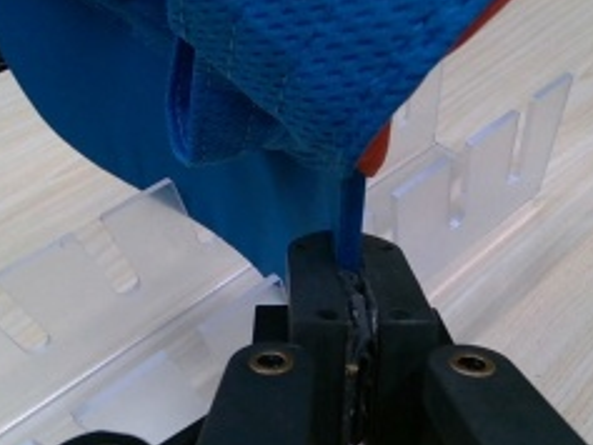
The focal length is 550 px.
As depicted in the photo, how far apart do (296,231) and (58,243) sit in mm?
86

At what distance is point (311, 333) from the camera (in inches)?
3.16

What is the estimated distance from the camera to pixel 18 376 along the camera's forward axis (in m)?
0.199

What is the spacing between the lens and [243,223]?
0.179 meters

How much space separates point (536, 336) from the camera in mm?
216

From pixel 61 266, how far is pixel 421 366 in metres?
0.147

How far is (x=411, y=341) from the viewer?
0.263 feet

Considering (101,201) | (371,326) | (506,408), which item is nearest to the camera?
(506,408)

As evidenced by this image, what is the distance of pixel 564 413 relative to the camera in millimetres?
192

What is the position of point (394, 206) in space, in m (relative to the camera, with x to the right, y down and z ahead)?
(0.034, -0.005, 0.189)

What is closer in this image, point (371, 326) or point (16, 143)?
point (371, 326)

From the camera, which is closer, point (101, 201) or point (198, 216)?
point (198, 216)

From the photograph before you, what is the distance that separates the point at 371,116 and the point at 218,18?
23 mm

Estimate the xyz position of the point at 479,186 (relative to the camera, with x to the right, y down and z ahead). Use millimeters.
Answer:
(74, -14, 221)

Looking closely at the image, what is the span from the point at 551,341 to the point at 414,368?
159 mm

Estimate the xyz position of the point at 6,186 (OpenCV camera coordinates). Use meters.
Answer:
(-0.176, -0.022, 0.330)

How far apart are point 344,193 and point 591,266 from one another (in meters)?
0.189

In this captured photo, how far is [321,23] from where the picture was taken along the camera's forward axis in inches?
2.67

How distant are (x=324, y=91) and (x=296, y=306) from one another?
0.033m

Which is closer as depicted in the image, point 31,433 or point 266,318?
point 266,318

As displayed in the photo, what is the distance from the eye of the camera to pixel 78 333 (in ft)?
0.678

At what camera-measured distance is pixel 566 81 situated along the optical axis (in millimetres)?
225

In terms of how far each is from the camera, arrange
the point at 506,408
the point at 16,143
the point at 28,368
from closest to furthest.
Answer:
the point at 506,408, the point at 28,368, the point at 16,143
